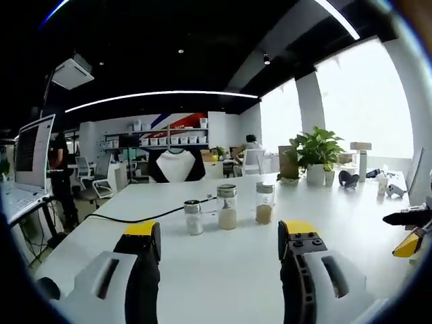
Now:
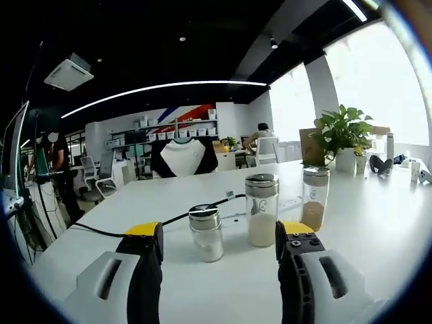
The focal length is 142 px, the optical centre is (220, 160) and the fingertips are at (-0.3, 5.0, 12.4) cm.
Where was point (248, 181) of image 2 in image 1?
[218, 188]
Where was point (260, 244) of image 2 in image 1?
[227, 228]
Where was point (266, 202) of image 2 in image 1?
[231, 202]
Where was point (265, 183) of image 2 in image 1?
[227, 190]
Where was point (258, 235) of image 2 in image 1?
[224, 221]
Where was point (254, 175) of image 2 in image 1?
[221, 185]
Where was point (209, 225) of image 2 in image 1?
[194, 212]
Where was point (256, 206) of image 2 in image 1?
[226, 204]
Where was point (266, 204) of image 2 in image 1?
[231, 203]
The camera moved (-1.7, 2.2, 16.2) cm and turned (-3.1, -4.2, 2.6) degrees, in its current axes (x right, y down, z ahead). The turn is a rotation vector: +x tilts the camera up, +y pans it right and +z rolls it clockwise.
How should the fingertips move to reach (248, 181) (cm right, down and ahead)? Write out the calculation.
In image 1: (218, 188)
Lens distortion: small
Corrected for the turn = (218, 188) rotated by (3.1, 4.2, -2.6) degrees = (229, 180)
Shift in x = 229 - 248 = -19 px
Pixels from centre = 229 - 220 = 9 px
Depth = (focal length · move right - pixels from centre · move ahead) / shift = (142 · (-1.7) - 9 · 16.2) / (-19) = (-241.4 - 145.8) / (-19) = -387.2 / (-19) = 20.4 cm
Right of the camera = (x - centre x) · depth / focal length = (248 - 220) · 20.4 / 142 = 4.0 cm
Down from the camera = (y - centre y) · depth / focal length = (181 - 160) · 20.4 / 142 = 3.0 cm
Offset = (right, down, depth) - fingertips = (4.0, 3.0, 20.4) - (-0.3, 5.0, 12.4) = (4.3, -2.0, 8.0) cm
Is that point where the fingertips would close? no
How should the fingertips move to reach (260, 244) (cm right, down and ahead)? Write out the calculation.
In image 1: (227, 228)
Lens distortion: too large to triangulate
Estimated depth ≈ 20.2 cm
Right of the camera ≈ 6.8 cm
Down from the camera ≈ 14.2 cm
Offset = (right, down, depth) - fingertips = (6.8, 14.2, 20.2) - (-0.3, 5.0, 12.4) = (7.1, 9.2, 7.8) cm
Is that point where the fingertips would close? no
